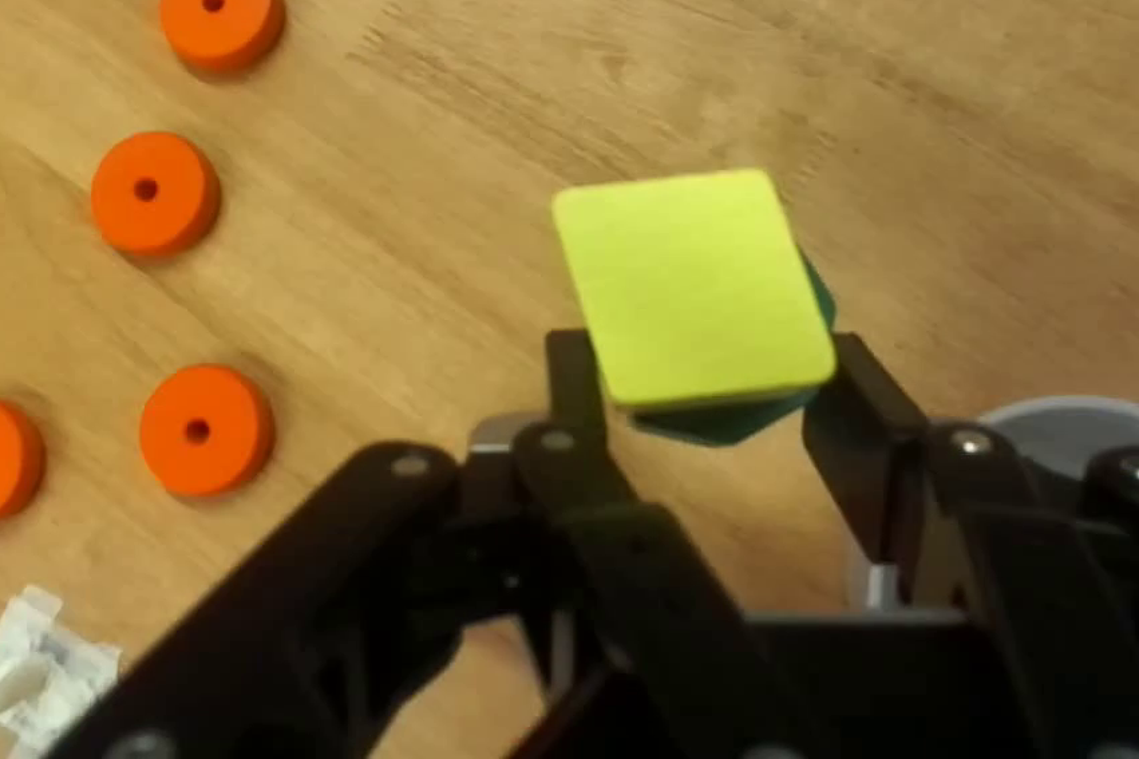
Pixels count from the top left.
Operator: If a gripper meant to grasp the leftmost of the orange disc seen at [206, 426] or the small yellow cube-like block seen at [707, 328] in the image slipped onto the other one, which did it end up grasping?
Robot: the small yellow cube-like block
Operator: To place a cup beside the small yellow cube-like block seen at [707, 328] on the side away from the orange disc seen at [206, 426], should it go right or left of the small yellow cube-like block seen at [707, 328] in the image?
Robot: right
